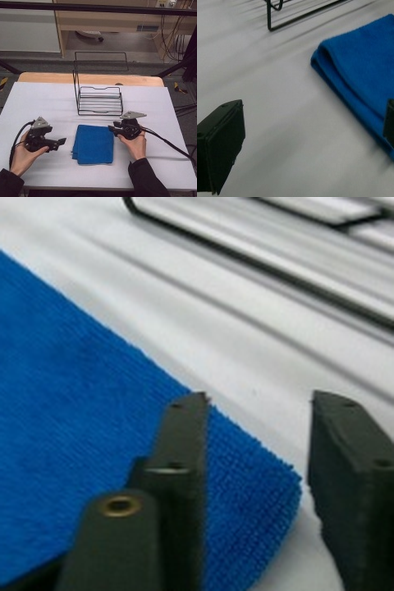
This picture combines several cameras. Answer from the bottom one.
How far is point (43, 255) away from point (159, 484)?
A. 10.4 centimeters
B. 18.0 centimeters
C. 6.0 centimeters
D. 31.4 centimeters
B

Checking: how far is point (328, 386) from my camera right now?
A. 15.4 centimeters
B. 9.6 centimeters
A

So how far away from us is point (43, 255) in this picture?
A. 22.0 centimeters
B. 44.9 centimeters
A

